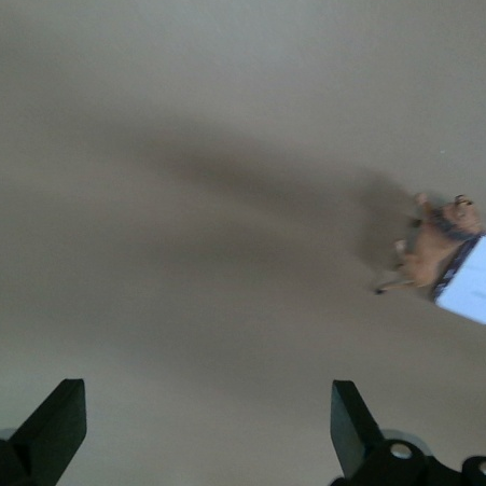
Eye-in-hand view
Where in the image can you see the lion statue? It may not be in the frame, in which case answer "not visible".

431,245

